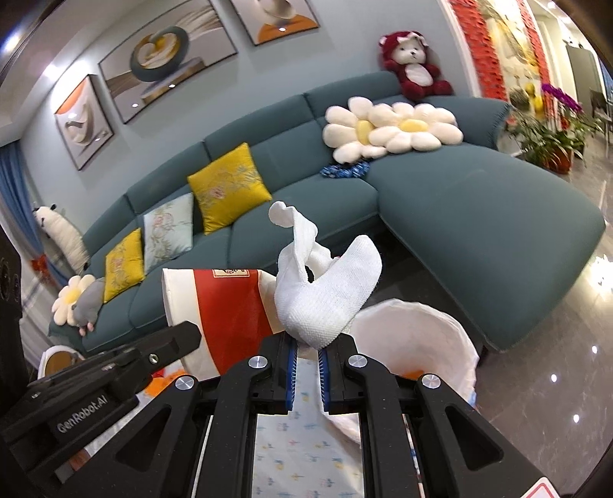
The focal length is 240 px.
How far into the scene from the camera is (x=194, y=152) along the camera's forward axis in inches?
51.89

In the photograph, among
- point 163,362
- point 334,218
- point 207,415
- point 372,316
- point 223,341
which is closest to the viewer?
point 207,415

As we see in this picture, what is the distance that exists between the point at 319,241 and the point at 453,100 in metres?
1.26

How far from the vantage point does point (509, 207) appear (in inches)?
20.15

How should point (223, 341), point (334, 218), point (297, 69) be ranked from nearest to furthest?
point (223, 341) → point (334, 218) → point (297, 69)

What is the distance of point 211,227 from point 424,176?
110.6 cm

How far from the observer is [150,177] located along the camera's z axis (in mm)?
1319

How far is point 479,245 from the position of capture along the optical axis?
1.607 feet

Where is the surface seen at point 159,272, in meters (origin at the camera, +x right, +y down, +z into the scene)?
(-0.823, 0.080, 1.140)

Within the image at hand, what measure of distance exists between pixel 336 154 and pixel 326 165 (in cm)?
9.2

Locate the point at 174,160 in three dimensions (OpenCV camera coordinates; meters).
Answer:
(-0.892, -0.650, 1.316)

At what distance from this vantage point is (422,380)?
0.221 ft

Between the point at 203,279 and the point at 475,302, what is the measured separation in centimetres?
56.7

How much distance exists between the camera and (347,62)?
4.153ft

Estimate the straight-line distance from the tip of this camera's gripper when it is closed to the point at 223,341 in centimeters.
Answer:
5.9

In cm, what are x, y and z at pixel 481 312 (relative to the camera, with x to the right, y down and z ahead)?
(40.3, 12.8, 43.7)

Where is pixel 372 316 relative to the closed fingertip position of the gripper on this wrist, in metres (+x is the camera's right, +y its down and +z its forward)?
(0.117, 0.070, 0.282)

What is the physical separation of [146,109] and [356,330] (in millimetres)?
1841

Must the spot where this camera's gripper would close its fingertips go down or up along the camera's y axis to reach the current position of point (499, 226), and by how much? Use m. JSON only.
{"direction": "up", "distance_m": 0.122}

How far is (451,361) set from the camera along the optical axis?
34.6cm

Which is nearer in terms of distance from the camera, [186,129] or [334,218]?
[334,218]

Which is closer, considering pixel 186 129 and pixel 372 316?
pixel 372 316

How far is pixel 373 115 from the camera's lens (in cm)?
119.9

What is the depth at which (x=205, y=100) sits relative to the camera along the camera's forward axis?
122.6 centimetres

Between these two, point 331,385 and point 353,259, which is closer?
point 331,385

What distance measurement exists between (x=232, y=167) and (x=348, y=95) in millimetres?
884

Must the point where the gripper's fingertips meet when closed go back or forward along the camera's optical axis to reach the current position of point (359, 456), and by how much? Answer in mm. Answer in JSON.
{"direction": "forward", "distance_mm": 149}
